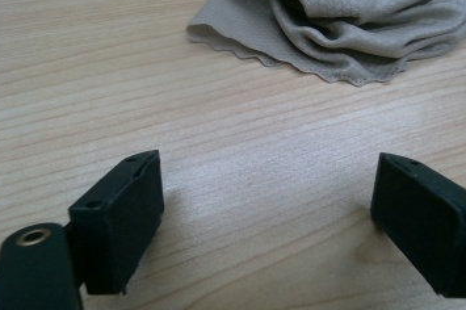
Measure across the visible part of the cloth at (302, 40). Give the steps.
True size ≈ 14.1 cm
Endpoints: (190, 40), (464, 40)
Size in the image = 464 - 190 = 274 px
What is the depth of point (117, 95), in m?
0.13
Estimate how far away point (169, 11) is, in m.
0.16
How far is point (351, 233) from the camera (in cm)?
9.8
